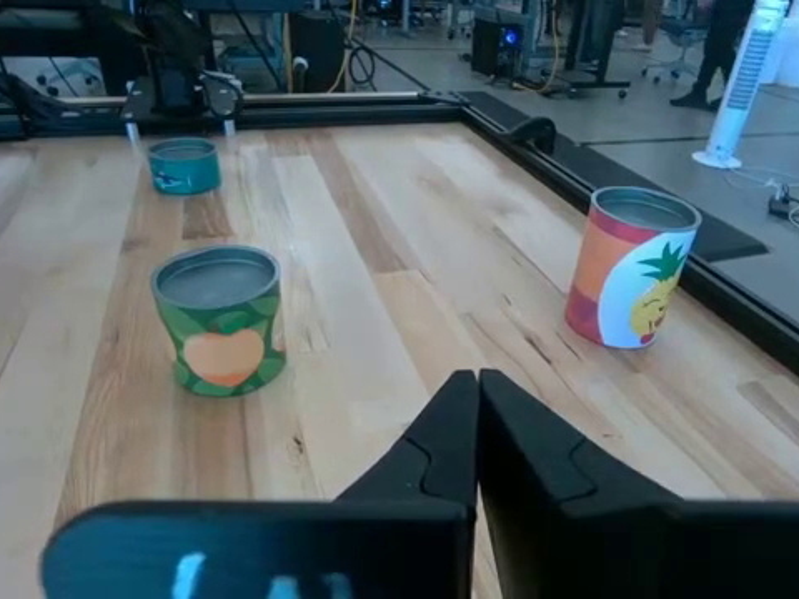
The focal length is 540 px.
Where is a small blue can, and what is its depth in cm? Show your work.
Location: (182, 158)
Edges: (150, 171), (216, 161)
Span in the image = sqrt((216 - 150)^2 + (171 - 161)^2) = 67 px
Real span: about 6.0 cm
Depth = focal length * real span / span in the image = 540 * 6.0 / 67 = 48.4 cm
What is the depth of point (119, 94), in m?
1.02
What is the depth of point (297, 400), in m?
0.29
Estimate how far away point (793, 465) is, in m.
0.27
